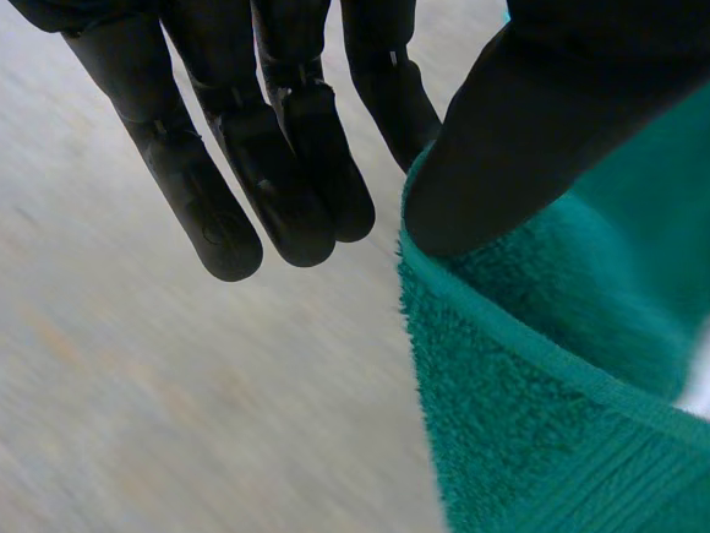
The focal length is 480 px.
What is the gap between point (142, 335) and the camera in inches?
22.05

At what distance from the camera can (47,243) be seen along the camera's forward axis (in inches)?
23.03

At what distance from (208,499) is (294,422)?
0.12 metres

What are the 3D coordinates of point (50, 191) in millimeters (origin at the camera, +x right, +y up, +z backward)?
(-381, 93, -602)

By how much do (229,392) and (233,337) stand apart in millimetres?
63

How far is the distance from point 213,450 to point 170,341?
13.3cm

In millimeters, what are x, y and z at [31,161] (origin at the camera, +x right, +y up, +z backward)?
(-412, 134, -612)

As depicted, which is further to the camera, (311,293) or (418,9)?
(418,9)

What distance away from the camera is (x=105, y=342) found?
55.7 cm

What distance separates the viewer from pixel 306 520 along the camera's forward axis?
515mm

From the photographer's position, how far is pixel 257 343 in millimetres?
561

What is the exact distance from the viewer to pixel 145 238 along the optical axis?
590 millimetres

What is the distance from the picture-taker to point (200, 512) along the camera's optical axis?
513 millimetres

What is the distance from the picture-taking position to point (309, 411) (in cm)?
54.4

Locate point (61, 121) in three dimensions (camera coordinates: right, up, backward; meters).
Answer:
(-0.382, 0.189, -0.628)

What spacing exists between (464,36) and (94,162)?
0.53 metres

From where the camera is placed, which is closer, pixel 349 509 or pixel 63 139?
pixel 349 509

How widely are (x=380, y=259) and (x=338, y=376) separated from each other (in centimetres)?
15.0

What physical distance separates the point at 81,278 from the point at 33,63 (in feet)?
1.04

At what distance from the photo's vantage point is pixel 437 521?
51.8 cm

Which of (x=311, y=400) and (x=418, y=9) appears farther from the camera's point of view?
(x=418, y=9)
